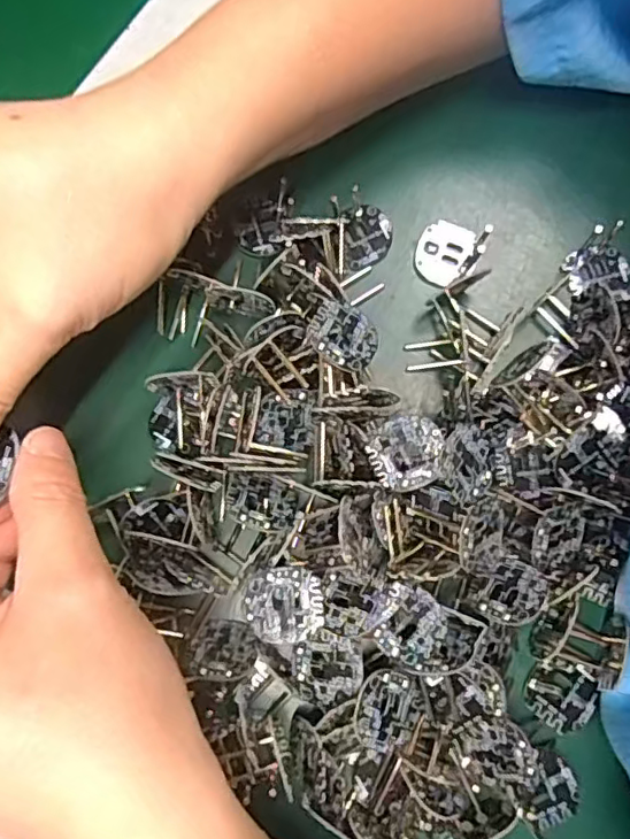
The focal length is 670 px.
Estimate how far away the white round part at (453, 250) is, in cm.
24.7
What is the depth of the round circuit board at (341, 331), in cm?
21.7
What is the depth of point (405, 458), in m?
0.21
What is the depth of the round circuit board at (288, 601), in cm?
20.4
